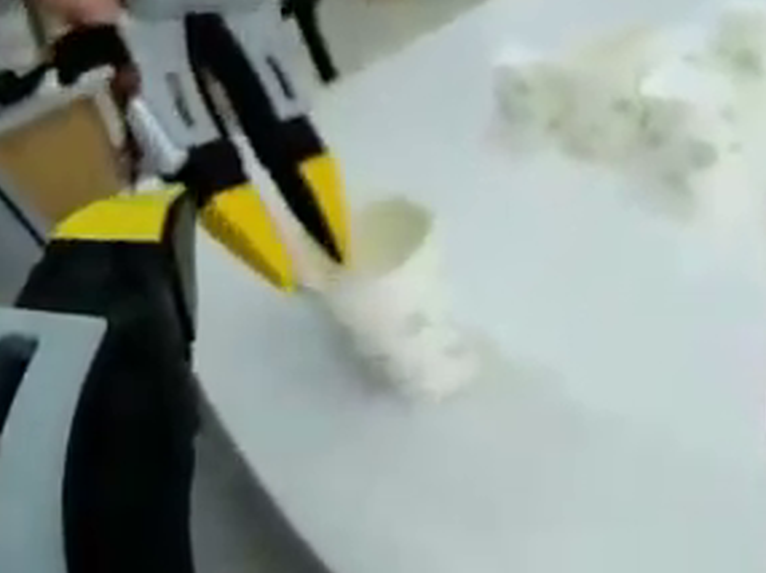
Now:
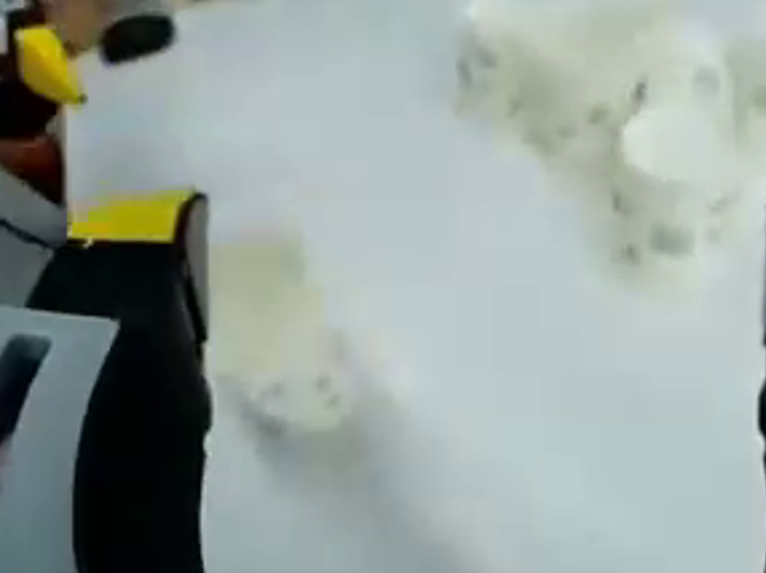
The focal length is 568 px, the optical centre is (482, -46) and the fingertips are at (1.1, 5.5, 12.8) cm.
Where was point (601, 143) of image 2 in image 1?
[627, 132]
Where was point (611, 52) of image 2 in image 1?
[621, 55]
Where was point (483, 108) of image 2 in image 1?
[525, 133]
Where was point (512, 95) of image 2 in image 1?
[547, 114]
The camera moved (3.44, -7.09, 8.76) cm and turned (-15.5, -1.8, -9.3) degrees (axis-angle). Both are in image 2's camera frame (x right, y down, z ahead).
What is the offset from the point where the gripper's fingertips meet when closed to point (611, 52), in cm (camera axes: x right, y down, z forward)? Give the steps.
Match in image 1: (621, 55)
Lens distortion: small
With the camera's turn undone = (621, 55) rotated by (15.5, 1.8, 9.3) degrees = (632, -77)
Disparity in y = -77 - 52 = -129 px
Pixels from centre = -77 - (-46) = -31 px
Depth = (focal length * move down - pixels from centre * move ahead) / disparity = (568 * (-7.09) - (-31) * 8.76) / (-129) = (-4027.12 - (-271.56)) / (-129) = -3755.56 / (-129) = 29.1 cm
Right of the camera: about 6.8 cm
Down from the camera: about 5.1 cm
From the fingertips = (right, down, depth) - fingertips = (6.8, 5.1, 29.1) - (1.1, 5.5, 12.8) = (5.7, -0.4, 16.3) cm
Between the fingers? no
